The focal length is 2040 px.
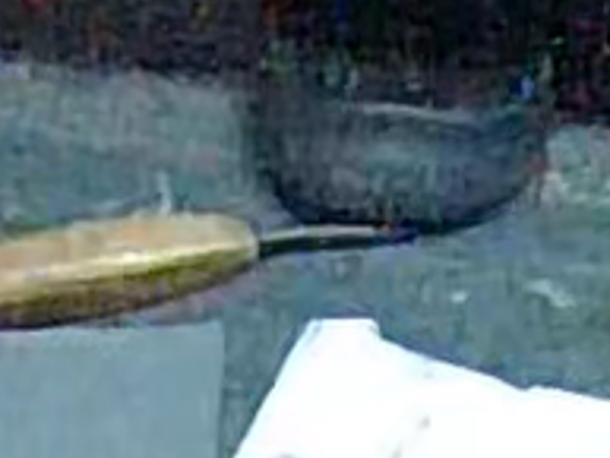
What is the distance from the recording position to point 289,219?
1.923 feet

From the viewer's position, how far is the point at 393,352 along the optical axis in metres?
0.538

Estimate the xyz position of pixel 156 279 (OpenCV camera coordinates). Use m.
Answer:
(-0.041, 0.014, 0.568)

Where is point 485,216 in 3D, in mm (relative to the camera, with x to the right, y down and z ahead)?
(52, -4, 589)

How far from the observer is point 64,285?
0.565 meters

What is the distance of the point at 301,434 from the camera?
1.713ft

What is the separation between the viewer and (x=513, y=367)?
0.545 meters

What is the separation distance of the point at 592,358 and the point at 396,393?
0.055 m

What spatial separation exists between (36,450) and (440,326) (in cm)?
11.5

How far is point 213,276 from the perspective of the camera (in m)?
0.572

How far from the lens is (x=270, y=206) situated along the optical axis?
58.8 cm

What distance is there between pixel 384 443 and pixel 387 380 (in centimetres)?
1.8

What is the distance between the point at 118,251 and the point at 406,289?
81mm

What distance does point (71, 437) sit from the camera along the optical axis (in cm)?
52.8

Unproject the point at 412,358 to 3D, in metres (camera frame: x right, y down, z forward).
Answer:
(0.028, 0.034, 0.536)

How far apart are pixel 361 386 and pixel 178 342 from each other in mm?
55

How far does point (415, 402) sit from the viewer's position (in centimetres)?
52.8
